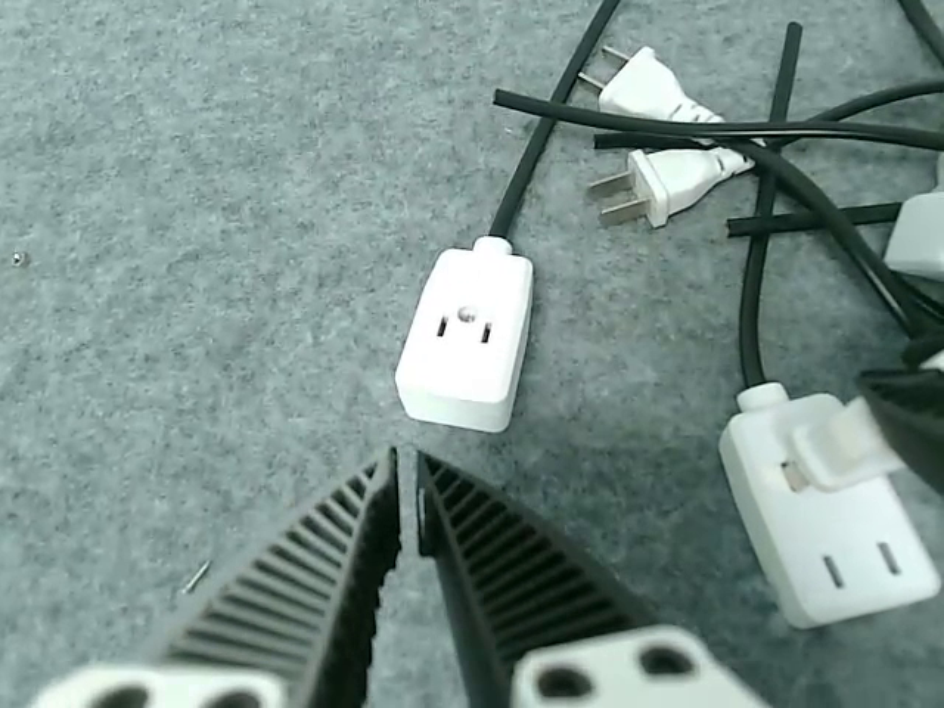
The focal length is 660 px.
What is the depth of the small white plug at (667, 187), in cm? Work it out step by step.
Actual size ≈ 3.7 cm
Edges: (590, 190), (713, 186)
Apparent size = √((713 - 590)² + (190 - 186)²) = 123 px
Depth = focal length · actual size / apparent size = 660 · 3.7 / 123 = 19.9 cm
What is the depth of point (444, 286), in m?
0.18
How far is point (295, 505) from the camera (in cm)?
18.4
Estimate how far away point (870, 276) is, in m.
0.18
